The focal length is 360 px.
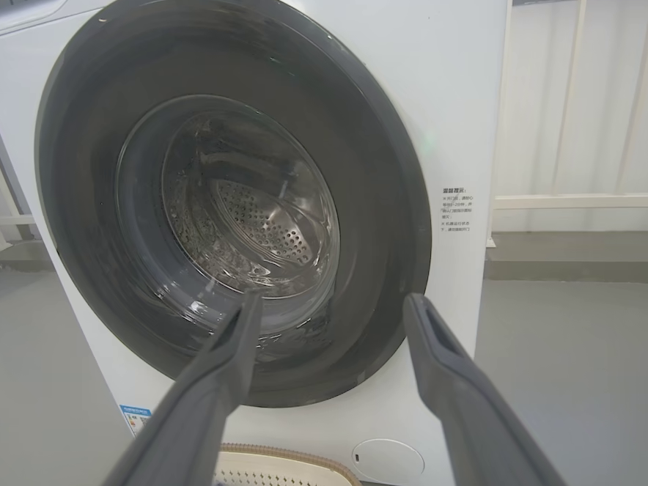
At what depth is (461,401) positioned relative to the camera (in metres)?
0.07

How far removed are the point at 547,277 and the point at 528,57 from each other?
26.89 inches

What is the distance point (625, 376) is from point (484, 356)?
0.930 ft

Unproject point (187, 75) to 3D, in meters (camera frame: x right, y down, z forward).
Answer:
(-0.132, -0.160, 0.358)

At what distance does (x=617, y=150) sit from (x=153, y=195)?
4.448 feet

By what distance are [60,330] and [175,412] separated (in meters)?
1.40

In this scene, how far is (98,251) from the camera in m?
0.47

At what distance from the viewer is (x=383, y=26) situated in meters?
0.33

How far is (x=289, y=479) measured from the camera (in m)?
0.50

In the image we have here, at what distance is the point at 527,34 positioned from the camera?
112.4 cm

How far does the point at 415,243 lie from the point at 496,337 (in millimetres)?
714

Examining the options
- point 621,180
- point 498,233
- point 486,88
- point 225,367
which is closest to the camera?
point 225,367

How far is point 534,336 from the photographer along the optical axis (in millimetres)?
896

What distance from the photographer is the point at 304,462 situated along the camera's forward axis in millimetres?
486

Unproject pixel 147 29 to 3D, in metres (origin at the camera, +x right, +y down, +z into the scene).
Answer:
(-0.159, -0.191, 0.335)

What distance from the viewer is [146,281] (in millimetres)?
493

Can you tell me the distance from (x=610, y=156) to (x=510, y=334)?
0.72 meters

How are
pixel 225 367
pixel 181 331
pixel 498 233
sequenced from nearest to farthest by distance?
pixel 225 367, pixel 181 331, pixel 498 233

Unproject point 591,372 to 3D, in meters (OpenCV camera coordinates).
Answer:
(0.583, 0.282, 0.758)

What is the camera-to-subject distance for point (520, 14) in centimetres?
110.5

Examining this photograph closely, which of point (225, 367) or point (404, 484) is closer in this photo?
point (225, 367)

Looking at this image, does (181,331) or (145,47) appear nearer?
(145,47)

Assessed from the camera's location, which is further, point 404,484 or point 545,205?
point 545,205
